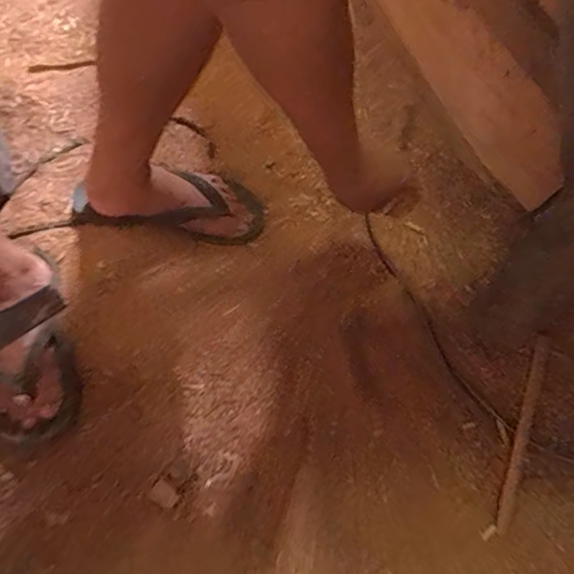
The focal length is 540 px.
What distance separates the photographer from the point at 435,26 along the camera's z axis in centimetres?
86.7

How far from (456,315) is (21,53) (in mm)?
886

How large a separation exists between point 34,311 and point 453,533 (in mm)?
478

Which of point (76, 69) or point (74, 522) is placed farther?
point (76, 69)

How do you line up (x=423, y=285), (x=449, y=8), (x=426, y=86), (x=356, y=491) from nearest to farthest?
(x=356, y=491) < (x=423, y=285) < (x=449, y=8) < (x=426, y=86)

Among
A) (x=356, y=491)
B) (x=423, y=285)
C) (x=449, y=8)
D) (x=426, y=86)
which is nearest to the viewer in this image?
(x=356, y=491)

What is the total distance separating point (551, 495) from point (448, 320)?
231mm

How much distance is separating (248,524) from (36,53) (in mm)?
894

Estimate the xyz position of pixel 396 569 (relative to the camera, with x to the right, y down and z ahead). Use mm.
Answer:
(114, 294, 564)

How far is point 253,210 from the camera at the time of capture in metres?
0.81

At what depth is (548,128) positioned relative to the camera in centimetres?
71.6

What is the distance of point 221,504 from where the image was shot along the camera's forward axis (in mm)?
594

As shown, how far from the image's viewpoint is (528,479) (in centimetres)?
58.5

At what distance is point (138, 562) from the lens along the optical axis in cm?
59.8

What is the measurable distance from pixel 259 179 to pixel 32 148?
371mm

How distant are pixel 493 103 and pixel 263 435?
570mm

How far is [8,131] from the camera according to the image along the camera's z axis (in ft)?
2.89

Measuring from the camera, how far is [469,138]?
2.761ft

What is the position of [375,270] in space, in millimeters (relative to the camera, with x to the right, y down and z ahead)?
(125, -24, 767)

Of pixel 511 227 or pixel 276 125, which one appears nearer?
pixel 511 227

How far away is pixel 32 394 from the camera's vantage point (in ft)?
2.06

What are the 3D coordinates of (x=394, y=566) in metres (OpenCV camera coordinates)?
(0.112, 0.291, 0.565)
